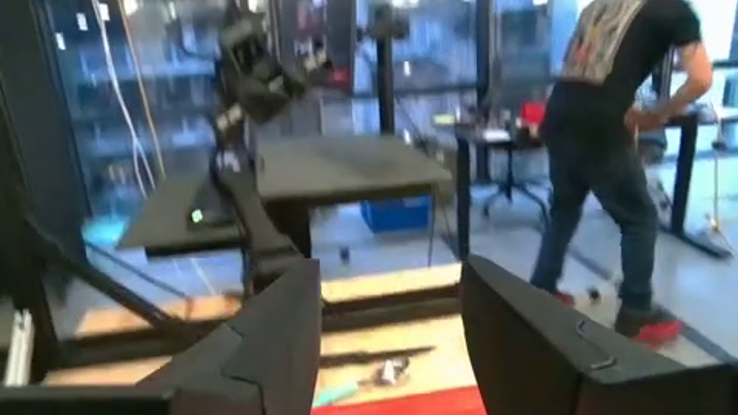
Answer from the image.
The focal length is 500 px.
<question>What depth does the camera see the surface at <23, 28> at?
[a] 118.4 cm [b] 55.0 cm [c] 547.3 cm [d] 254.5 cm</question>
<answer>[d]</answer>
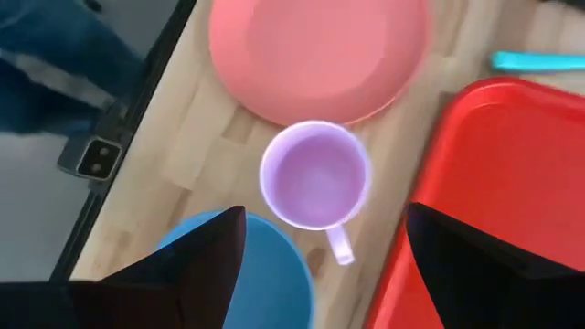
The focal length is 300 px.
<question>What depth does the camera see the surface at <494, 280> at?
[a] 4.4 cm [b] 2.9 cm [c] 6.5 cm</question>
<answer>[c]</answer>
